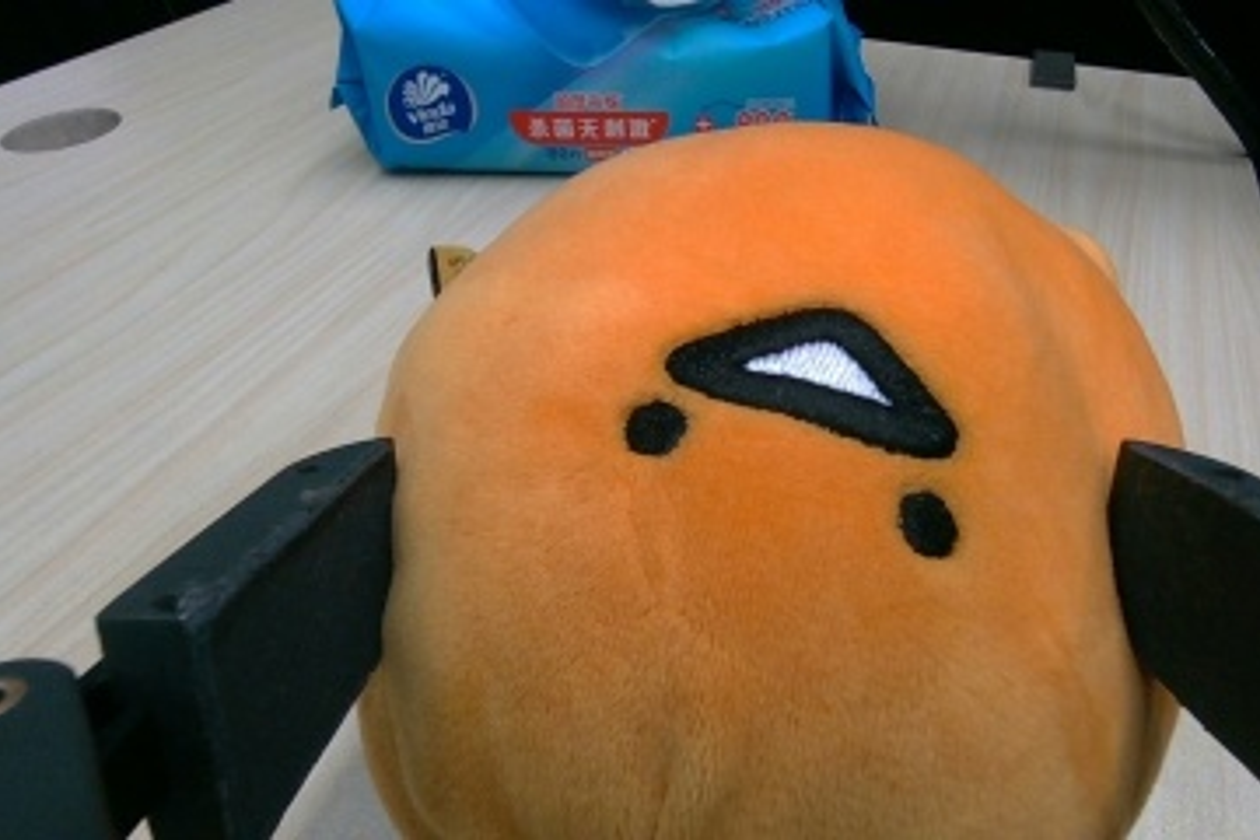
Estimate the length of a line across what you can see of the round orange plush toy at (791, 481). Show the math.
Actual size: about 8.1 cm
Endpoints: (400, 481), (1107, 481)
Size in pixels = 1107 - 400 = 707 px
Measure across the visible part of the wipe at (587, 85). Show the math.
Actual size: about 20.7 cm
Endpoints: (337, 85), (869, 85)
Size in pixels = 869 - 337 = 532 px
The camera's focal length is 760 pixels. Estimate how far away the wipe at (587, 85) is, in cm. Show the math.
Distance from the camera = focal length * actual size / size in pixels = 760 * 20.7 / 532 = 29.6 cm
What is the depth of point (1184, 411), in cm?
21.1
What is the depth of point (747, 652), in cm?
7.1
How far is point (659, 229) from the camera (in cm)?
8.6
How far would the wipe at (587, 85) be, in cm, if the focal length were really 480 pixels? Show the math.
Distance from the camera = focal length * actual size / size in pixels = 480 * 20.7 / 532 = 18.7 cm
